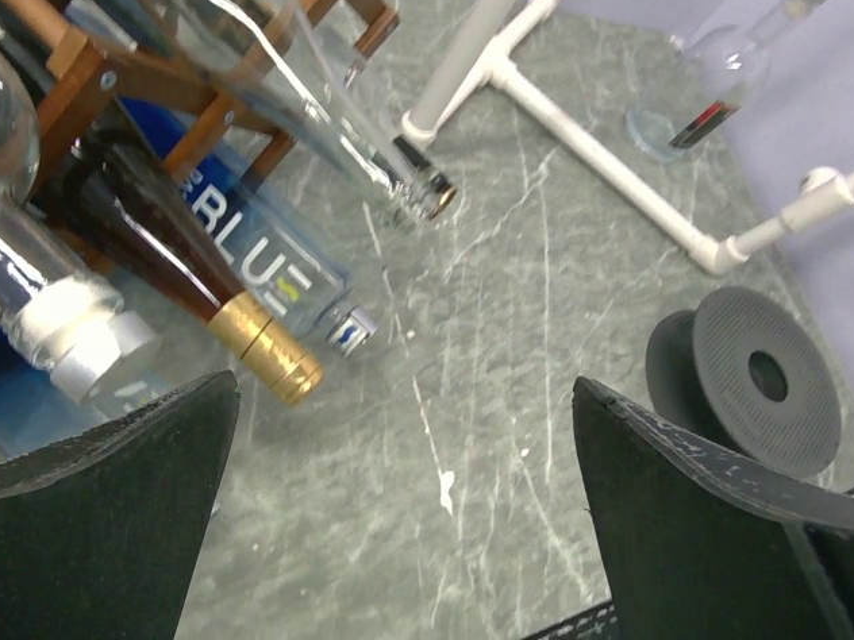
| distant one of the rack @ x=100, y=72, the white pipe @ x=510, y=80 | white pipe |
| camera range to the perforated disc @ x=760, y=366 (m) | 0.594 |
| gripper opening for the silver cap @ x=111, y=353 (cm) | 2.1 |
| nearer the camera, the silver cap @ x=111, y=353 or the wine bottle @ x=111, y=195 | silver cap |
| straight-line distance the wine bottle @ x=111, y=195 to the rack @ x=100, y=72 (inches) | 2.9 |
